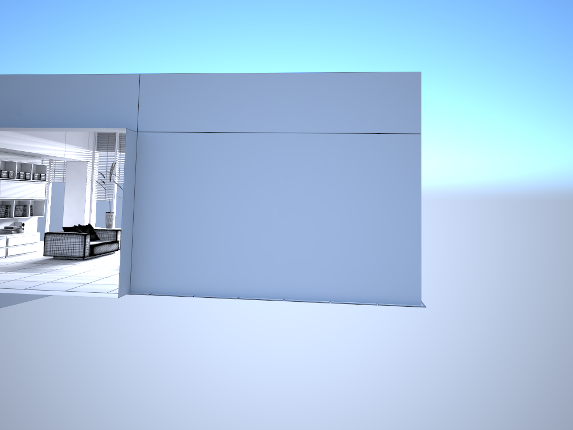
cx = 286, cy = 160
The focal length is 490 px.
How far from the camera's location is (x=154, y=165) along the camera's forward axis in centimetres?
687

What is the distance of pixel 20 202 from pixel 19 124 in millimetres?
4975

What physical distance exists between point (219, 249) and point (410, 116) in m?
3.12

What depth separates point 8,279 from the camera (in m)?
7.59

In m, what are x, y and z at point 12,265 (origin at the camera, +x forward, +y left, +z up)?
(9.14, 5.08, -1.94)

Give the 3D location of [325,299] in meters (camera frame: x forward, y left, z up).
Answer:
(6.47, -0.52, -1.82)

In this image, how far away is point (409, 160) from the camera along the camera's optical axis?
6495 millimetres

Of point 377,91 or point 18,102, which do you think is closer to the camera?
point 377,91

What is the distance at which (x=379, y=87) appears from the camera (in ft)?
21.7

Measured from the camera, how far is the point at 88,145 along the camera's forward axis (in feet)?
43.6

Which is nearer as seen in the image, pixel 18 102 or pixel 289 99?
pixel 289 99

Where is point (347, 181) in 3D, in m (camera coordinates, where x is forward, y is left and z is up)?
(6.56, -0.82, -0.29)

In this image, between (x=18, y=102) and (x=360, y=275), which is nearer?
(x=360, y=275)

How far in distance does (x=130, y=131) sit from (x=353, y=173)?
3070 mm

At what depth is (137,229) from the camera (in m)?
6.82

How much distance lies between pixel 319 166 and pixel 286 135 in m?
0.61

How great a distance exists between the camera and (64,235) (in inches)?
392

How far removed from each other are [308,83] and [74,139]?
26.8ft

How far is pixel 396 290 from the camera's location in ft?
20.9

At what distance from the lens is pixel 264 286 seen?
6.57m

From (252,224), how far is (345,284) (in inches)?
57.7
